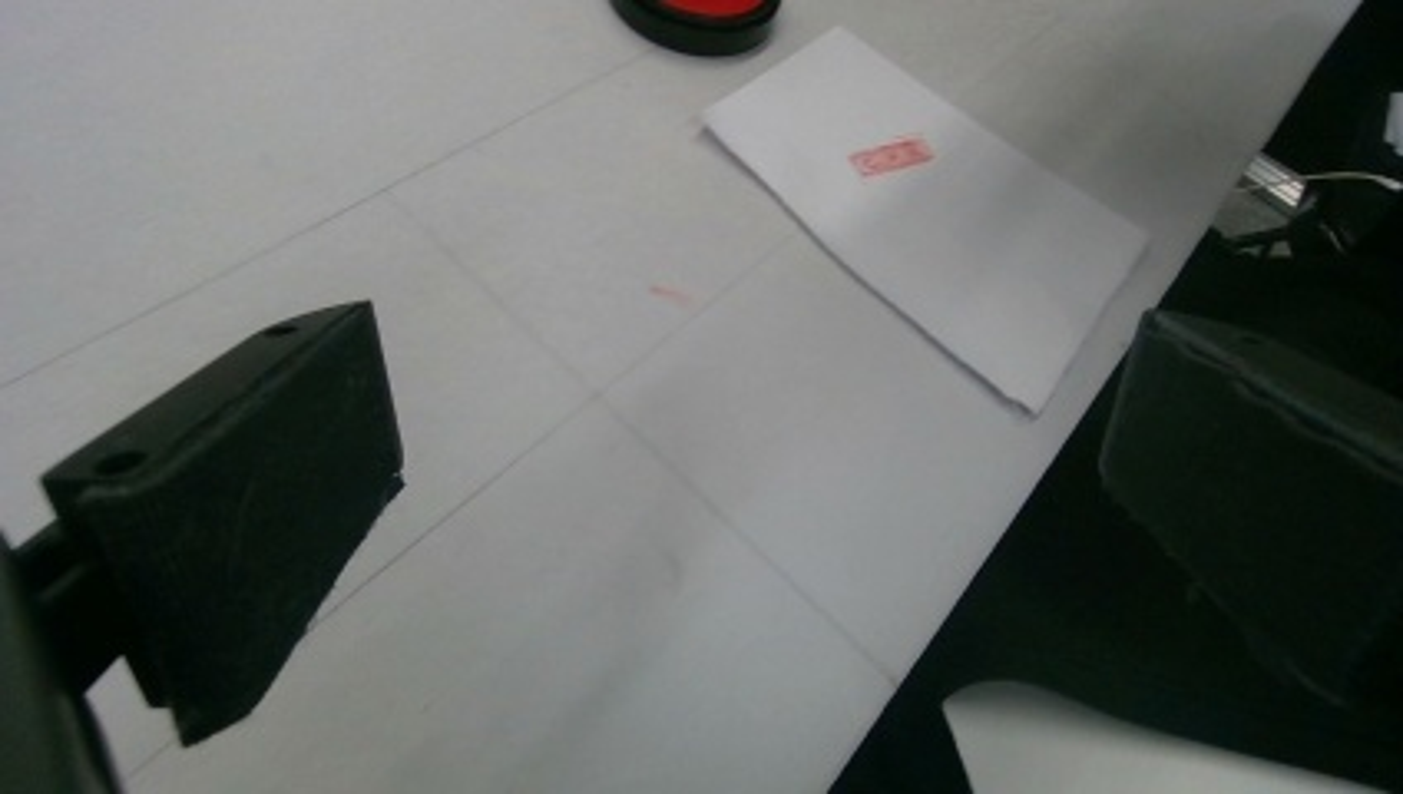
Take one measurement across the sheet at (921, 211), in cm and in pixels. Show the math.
Actual size ≈ 15.1 cm
Edge pixels: (740, 90), (1092, 326)
Size in pixels = √((1092 - 740)² + (326 - 90)²) = 424 px
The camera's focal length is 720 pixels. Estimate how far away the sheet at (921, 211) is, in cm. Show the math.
Distance = focal length · actual size / size in pixels = 720 · 15.1 / 424 = 25.6 cm
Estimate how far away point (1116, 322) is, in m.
0.255
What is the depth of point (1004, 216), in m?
0.266
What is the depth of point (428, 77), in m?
0.238
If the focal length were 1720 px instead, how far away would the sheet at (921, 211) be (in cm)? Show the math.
Distance = focal length · actual size / size in pixels = 1720 · 15.1 / 424 = 61.3 cm
